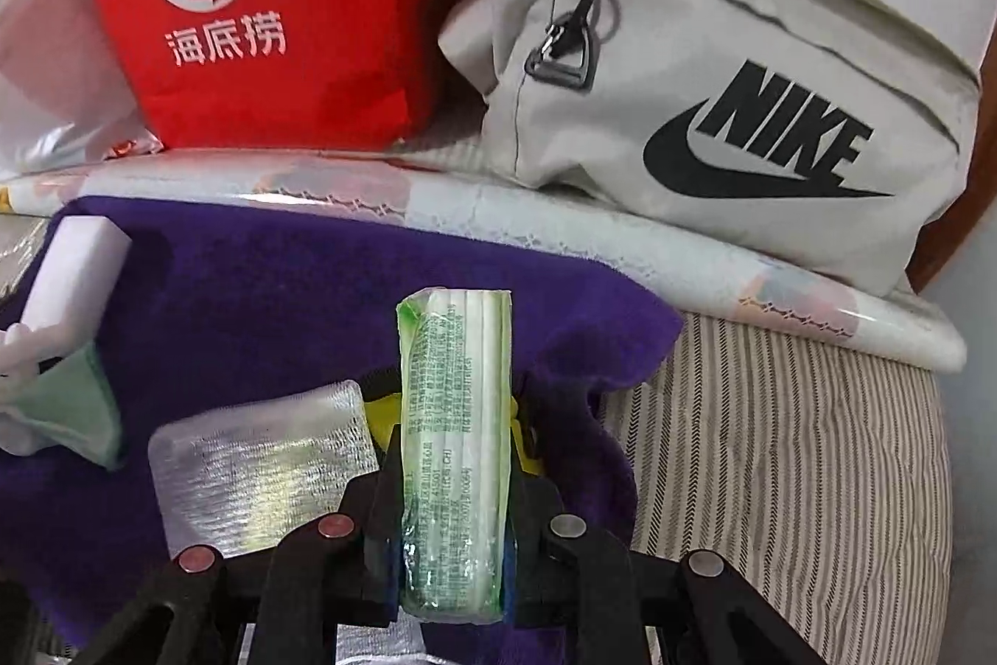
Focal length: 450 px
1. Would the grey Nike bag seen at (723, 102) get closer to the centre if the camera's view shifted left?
No
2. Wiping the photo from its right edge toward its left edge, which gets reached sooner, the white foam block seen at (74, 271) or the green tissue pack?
The green tissue pack
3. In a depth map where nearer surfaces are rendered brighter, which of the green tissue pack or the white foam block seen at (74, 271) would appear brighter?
The green tissue pack
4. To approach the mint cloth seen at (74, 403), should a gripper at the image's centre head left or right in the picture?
Left
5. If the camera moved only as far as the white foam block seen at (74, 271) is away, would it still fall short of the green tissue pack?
No
